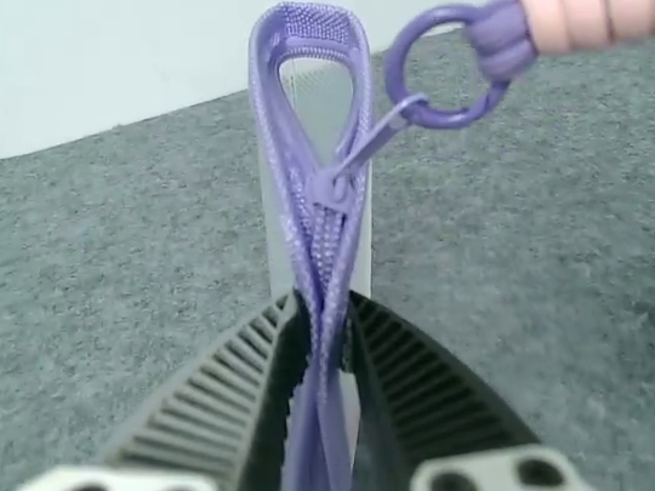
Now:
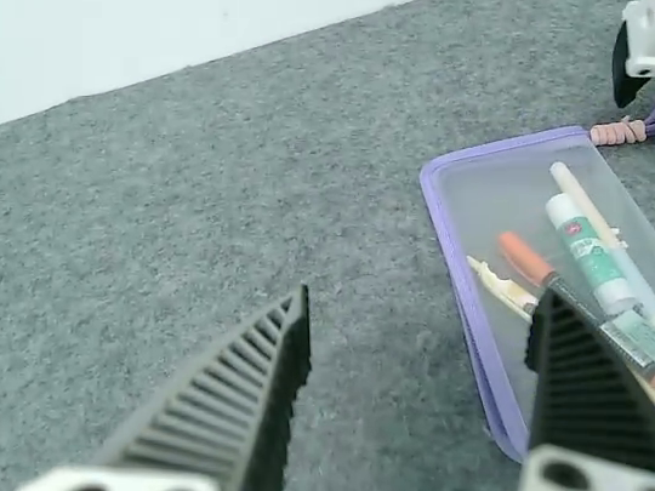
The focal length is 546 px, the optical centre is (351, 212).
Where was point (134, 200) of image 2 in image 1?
[51, 283]
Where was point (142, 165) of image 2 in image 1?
[63, 240]
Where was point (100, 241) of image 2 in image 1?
[8, 334]
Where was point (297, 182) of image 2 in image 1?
[237, 259]
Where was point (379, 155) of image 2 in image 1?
hidden
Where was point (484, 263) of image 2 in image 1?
moved
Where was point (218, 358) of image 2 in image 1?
on the gripper
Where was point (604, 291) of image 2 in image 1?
hidden
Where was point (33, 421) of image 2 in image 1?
out of view
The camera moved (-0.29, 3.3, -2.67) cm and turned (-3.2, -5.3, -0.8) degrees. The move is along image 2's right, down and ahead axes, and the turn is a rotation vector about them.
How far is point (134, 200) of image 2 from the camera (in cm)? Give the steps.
Same point in image 1: (51, 283)
Lens distortion: small
With the camera's turn undone = (51, 283) rotated by (3.2, 5.3, 0.8) degrees = (114, 246)
Parallax in y = 246 - 200 = 46 px
Pixels from centre = 246 - 212 = 34 px
Depth = (focal length * move down - pixels from centre * move ahead) / parallax = (546 * 3.3 - 34 * (-2.67)) / 46 = (1801.8 - (-90.78)) / 46 = 1892.58 / 46 = 41.1 cm
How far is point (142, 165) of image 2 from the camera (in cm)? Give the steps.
Same point in image 1: (63, 240)
Lens distortion: small
With the camera's turn undone = (63, 240) rotated by (3.2, 5.3, 0.8) degrees = (125, 205)
Parallax in y = 205 - 165 = 40 px
Pixels from centre = 205 - 212 = -7 px
Depth = (focal length * move down - pixels from centre * move ahead) / parallax = (546 * 3.3 - (-7) * (-2.67)) / 40 = (1801.8 - 18.69) / 40 = 1783.11 / 40 = 44.6 cm
